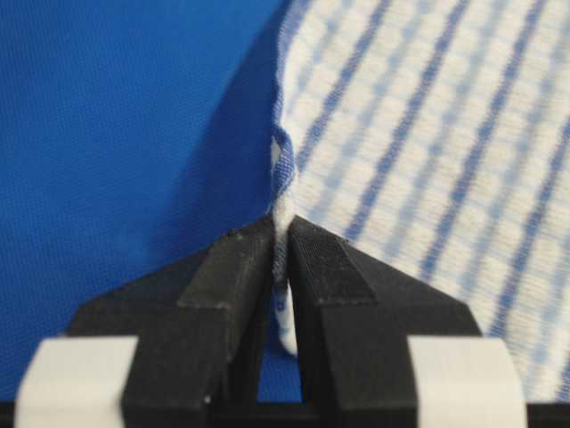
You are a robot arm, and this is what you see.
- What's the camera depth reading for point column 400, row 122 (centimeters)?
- 19.9 centimetres.
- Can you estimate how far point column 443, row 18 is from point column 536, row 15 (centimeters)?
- 3.6 centimetres.
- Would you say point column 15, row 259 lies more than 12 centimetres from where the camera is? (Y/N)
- Y.
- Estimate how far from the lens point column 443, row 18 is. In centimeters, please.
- 21.1 centimetres.
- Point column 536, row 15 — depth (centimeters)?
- 21.2 centimetres.
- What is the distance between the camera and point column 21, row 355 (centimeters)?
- 18.0 centimetres.
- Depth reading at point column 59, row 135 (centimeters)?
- 19.2 centimetres.
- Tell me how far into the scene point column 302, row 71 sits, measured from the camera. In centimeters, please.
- 20.4 centimetres.
